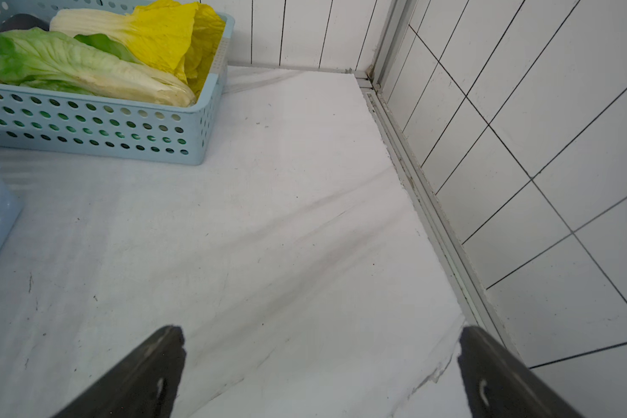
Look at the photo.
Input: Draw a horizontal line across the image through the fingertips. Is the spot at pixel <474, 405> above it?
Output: No.
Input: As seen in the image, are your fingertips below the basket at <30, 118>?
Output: Yes.
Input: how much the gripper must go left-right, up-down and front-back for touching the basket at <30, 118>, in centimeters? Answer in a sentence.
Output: I'd say 28.1 centimetres left, 1.3 centimetres up and 20.4 centimetres forward.
